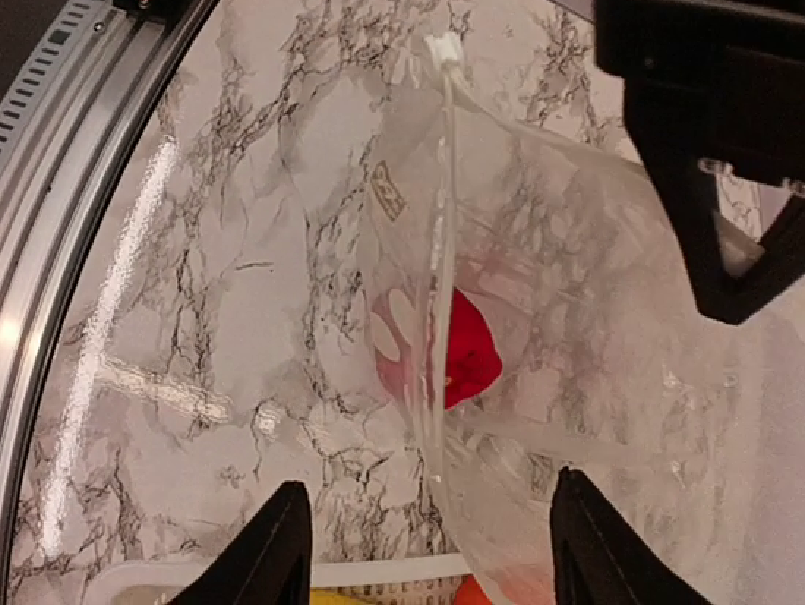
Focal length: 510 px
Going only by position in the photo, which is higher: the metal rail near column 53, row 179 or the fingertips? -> The metal rail near column 53, row 179.
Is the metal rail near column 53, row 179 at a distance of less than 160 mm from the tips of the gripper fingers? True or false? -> False.
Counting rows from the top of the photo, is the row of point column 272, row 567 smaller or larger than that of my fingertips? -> Larger.
